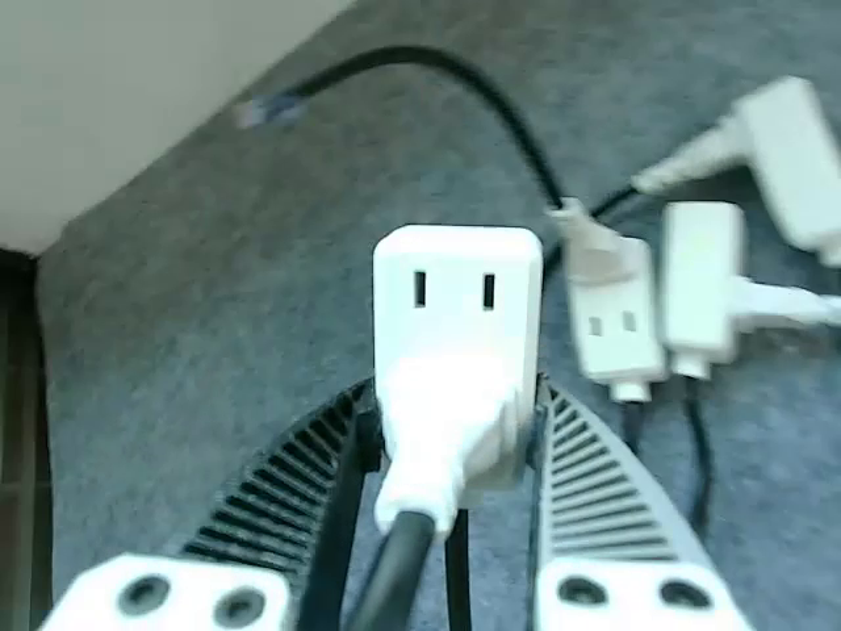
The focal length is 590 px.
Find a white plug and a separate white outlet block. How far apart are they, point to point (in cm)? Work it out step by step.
White plug: pixel (456, 288), depth ≈ 11.7 cm
Separate white outlet block: pixel (614, 318), depth ≈ 20.7 cm
Gap in the image plane ≈ 6.1 cm
Depth gap = 20.7 - 11.7 = 9.0 cm
Distance = √(gap in the image plane² + depth gap²) = √(6.1² + 9.0²) = 10.9 cm
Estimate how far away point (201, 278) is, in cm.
36.2
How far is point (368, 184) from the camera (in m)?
0.302
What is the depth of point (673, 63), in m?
0.229
